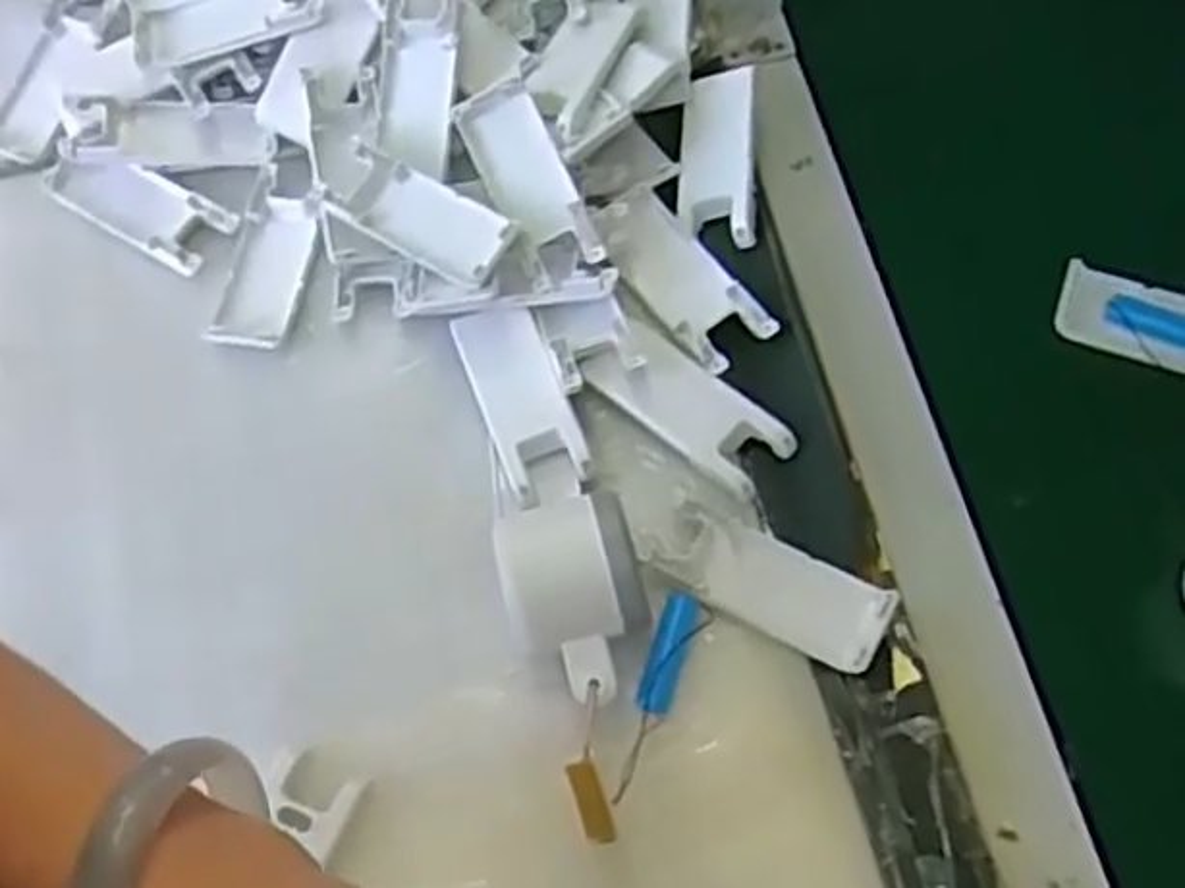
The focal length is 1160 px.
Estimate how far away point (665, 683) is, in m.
0.459
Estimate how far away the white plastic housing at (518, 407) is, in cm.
53.7
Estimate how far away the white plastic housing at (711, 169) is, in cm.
58.6
